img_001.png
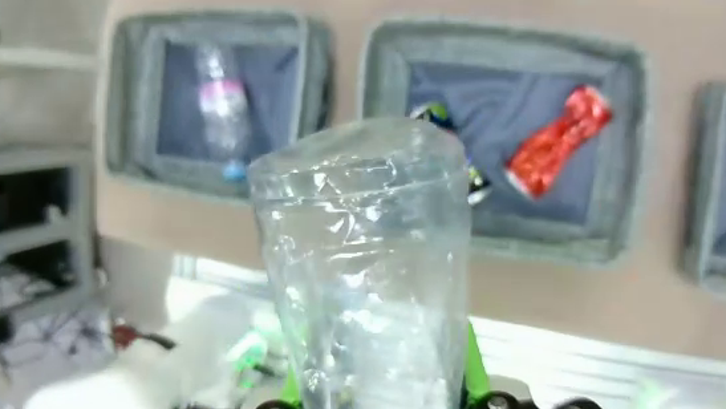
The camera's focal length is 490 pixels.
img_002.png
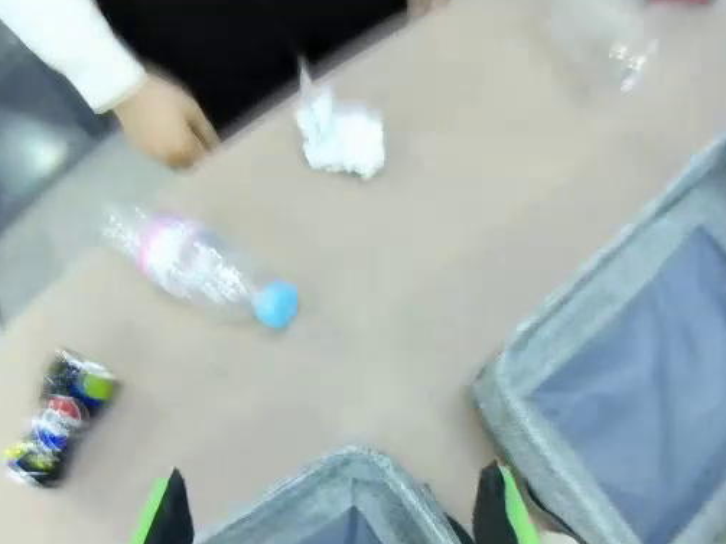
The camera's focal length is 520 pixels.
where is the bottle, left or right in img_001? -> left
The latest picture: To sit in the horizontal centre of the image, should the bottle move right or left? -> right
